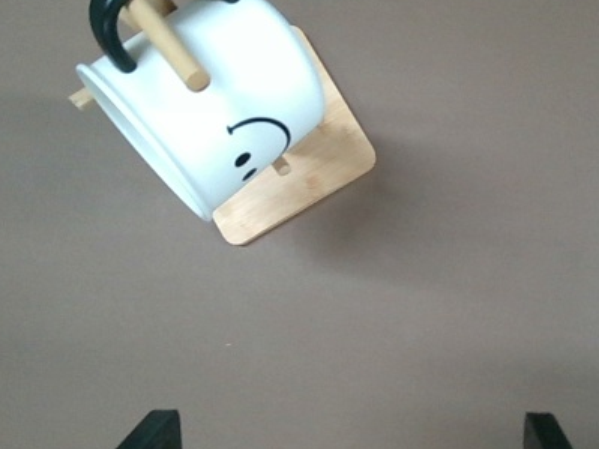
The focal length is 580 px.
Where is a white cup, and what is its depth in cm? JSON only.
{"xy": [209, 138], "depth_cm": 26.0}
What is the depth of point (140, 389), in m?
0.534
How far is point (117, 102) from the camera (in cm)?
24.7
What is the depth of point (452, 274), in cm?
53.5
